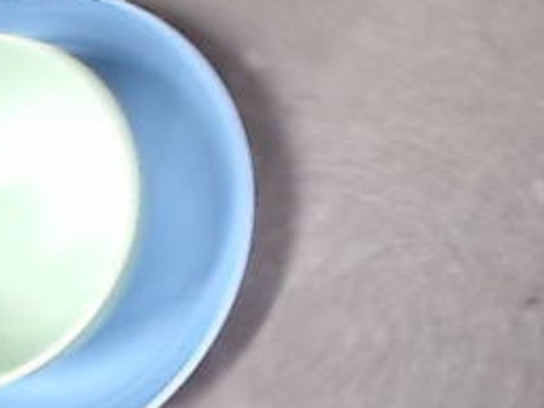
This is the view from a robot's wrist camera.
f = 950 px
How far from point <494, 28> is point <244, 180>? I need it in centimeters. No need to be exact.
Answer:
11 cm
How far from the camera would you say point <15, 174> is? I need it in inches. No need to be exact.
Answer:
15 in
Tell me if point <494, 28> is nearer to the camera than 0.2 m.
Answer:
nope
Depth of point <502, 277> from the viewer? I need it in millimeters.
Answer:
352 mm
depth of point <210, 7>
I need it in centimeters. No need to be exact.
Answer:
41 cm
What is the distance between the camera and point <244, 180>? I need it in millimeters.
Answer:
367 mm
